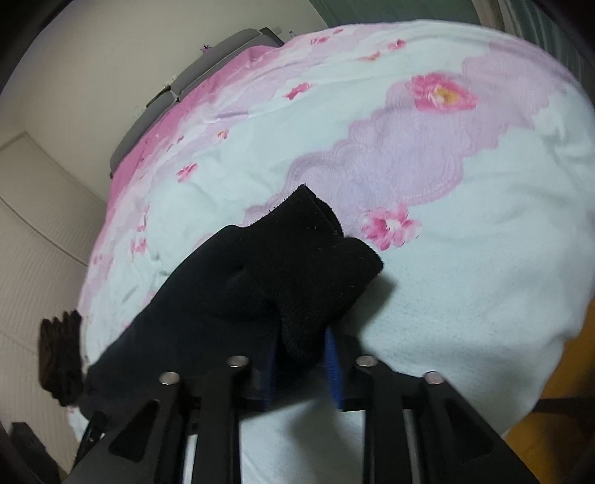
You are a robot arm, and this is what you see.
### Along the viewing direction, how far away is the spot at pixel (340, 431)?
98 millimeters.

### In this picture, how far from the camera is the spot at pixel (462, 148)?
141 millimeters.

### The spot at pixel (425, 219) vs the spot at pixel (292, 165), which is nearer the lens?
The spot at pixel (425, 219).

### Estimate the camera's range to the spot at pixel (250, 328).
128 millimeters.

### Ranking the spot at pixel (167, 144) and the spot at pixel (135, 256) by distance from the camera, which comes out farther?
The spot at pixel (167, 144).

